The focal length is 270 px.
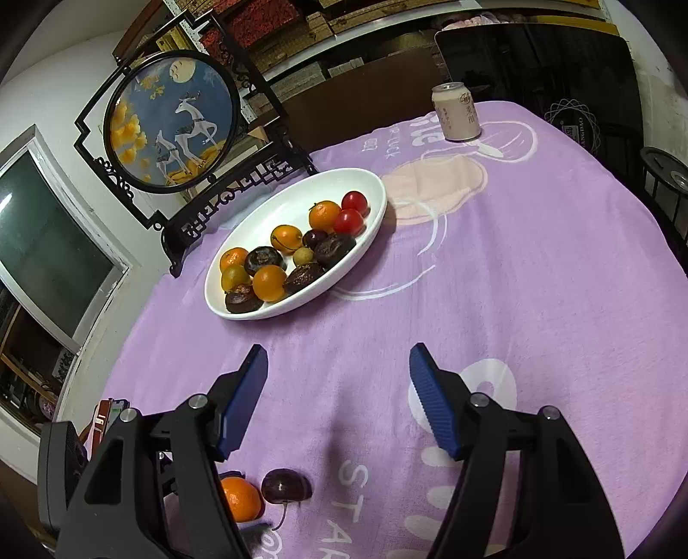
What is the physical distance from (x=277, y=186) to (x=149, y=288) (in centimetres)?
111.9

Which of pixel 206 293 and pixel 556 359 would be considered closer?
pixel 556 359

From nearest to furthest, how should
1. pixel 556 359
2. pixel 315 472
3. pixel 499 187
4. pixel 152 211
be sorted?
pixel 556 359 → pixel 315 472 → pixel 499 187 → pixel 152 211

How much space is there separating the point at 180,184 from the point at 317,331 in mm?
462

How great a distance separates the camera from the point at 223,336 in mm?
287

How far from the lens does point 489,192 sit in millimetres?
239

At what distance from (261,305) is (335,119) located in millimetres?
1024

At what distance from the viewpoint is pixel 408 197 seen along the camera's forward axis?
0.297m

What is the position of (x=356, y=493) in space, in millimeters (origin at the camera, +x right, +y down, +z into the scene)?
(10, 132, 125)

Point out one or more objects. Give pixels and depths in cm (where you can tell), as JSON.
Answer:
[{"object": "black stand", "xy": [172, 125], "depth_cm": 37.5}, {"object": "phone", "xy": [110, 413]}, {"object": "drink can", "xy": [458, 112], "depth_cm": 30.4}, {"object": "mandarin", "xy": [241, 499], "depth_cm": 12.6}, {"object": "white plate", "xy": [287, 204], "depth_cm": 40.1}, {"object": "cherry", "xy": [286, 485], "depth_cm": 12.7}]

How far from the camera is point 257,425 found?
0.190 meters

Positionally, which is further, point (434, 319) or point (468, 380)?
point (434, 319)

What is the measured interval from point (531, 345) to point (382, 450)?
0.116 metres

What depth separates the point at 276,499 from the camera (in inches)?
4.81

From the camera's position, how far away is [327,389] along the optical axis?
7.38 inches

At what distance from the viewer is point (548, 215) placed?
0.181m

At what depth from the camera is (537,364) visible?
0.123 metres

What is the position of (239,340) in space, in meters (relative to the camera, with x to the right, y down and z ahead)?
(-0.109, 0.064, 0.269)
